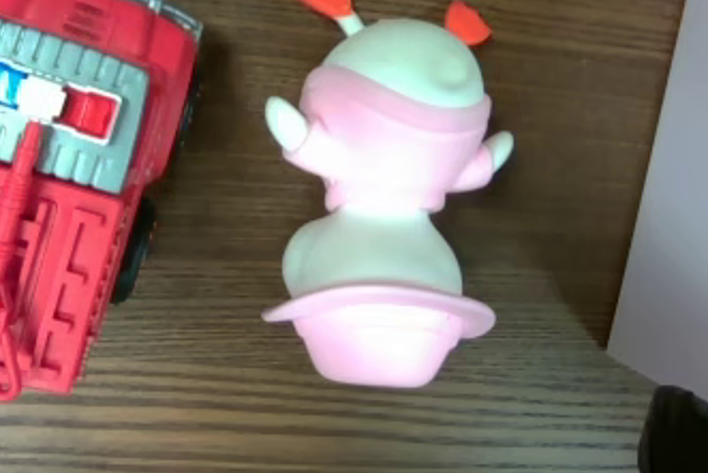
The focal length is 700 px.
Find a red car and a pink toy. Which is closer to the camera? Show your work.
Red car: pixel (24, 215), depth ≈ 14.7 cm
Pink toy: pixel (381, 131), depth ≈ 18.7 cm
Comparison: 14.7 < 18.7
Closer to the camera: red car
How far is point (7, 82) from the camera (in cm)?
14.0
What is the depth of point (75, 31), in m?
0.16
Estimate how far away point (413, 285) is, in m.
0.18
